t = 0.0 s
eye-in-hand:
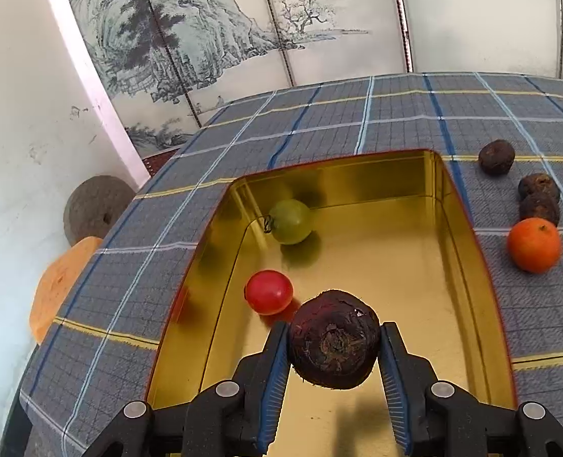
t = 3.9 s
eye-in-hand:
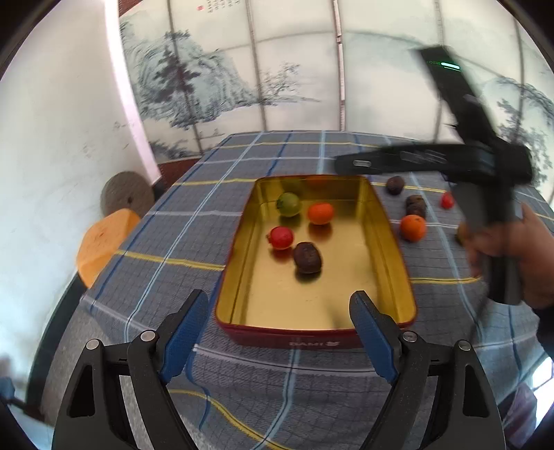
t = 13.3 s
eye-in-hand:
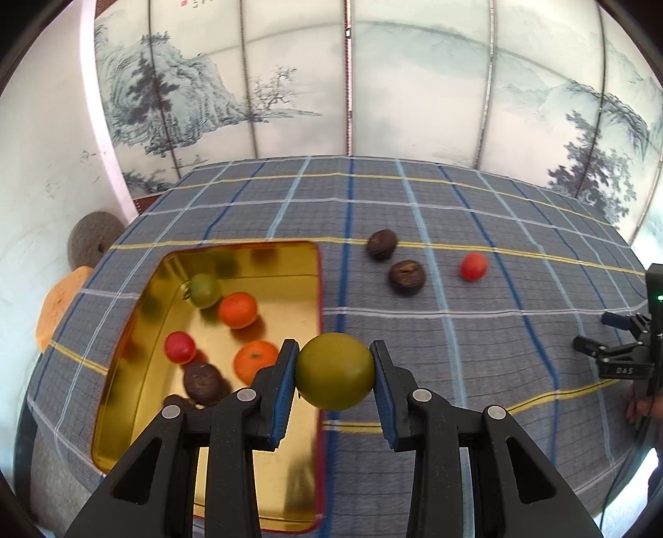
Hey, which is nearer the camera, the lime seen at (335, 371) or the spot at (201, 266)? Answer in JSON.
{"result": "lime seen at (335, 371)"}

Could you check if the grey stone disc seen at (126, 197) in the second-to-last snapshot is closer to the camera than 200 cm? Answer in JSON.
{"result": true}

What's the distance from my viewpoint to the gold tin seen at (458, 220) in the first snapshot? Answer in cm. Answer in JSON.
{"result_cm": 17.5}

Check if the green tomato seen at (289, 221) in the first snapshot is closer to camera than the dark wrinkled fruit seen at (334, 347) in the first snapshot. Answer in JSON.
{"result": false}

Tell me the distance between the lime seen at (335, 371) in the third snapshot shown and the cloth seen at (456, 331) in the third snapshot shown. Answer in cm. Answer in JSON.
{"result_cm": 17.3}

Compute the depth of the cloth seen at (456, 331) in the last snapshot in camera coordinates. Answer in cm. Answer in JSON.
{"result_cm": 22.0}

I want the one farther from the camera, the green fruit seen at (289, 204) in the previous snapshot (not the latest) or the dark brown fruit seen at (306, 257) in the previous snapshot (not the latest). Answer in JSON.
{"result": "green fruit"}

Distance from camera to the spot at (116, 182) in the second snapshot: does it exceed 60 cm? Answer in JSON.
{"result": true}

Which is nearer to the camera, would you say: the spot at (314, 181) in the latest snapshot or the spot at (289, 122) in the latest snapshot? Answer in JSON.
{"result": "spot at (314, 181) in the latest snapshot"}

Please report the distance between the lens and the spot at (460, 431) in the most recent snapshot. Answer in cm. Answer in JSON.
{"result_cm": 6.0}

